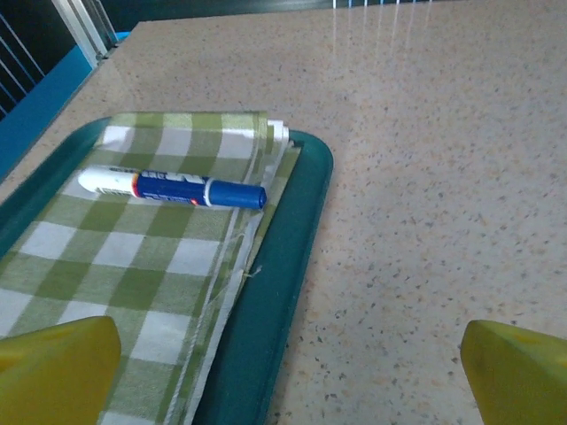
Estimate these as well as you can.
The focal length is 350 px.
| fingertip plane to the tray seen at (x=297, y=240) (inches) | 4.2 |
| lateral move to align with the tray seen at (x=297, y=240) (inches; use signs: + is right) | +0.2 |
